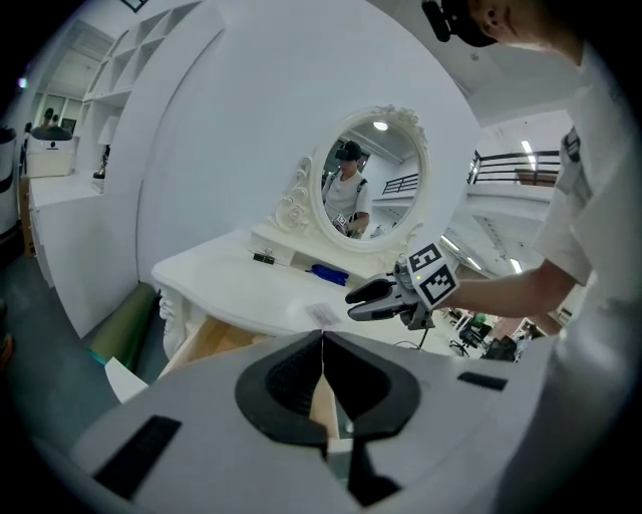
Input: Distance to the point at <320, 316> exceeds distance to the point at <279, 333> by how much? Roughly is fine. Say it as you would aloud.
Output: ten centimetres
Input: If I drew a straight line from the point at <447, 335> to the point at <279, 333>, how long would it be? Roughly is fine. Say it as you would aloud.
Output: four hundred sixty-seven centimetres
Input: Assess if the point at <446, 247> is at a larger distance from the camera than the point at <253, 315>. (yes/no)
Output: yes
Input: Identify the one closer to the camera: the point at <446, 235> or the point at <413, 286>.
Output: the point at <413, 286>
